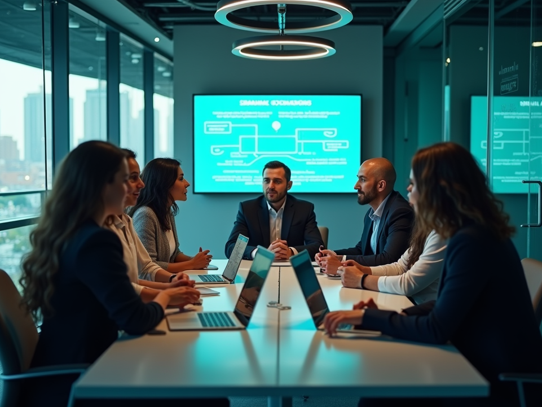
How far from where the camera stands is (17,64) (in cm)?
510

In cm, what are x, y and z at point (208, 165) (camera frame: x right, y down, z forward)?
(-77, -47, 744)

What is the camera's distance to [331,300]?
2.82 meters

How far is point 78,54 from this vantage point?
6.51m

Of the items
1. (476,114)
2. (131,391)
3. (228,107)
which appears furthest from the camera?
(228,107)

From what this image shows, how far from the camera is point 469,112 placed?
5471mm

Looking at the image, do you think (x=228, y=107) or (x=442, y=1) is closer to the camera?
(x=442, y=1)

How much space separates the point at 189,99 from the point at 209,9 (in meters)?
1.14

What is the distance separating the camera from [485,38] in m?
5.06

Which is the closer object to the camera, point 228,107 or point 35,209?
point 35,209

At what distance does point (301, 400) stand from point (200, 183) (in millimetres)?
4174

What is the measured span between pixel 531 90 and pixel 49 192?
329cm

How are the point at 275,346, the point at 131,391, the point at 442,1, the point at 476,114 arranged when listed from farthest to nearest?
the point at 442,1 → the point at 476,114 → the point at 275,346 → the point at 131,391

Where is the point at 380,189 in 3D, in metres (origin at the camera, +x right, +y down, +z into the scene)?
(0.75, -0.09, 4.08)

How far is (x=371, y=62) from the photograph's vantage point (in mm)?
7521

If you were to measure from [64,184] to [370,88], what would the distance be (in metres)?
5.91

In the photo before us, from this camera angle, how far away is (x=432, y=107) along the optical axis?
8136 millimetres

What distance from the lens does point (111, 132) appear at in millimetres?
7297

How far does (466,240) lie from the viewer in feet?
6.48

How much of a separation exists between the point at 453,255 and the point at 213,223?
5.75 m

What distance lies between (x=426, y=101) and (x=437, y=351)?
6.67 metres

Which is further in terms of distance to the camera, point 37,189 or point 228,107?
point 228,107

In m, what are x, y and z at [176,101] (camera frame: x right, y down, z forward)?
(-1.18, -1.28, 7.52)
